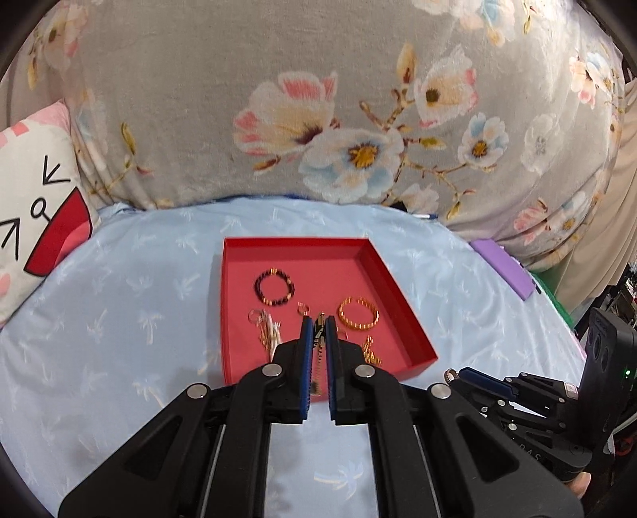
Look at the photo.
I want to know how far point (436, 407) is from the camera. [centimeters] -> approximately 5.8 cm
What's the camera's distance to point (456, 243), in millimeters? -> approximately 577 mm
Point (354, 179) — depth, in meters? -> approximately 0.523 m
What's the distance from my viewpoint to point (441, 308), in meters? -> approximately 0.399 m
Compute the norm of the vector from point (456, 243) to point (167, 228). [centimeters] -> approximately 67.2 cm
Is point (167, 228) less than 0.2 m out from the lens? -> no
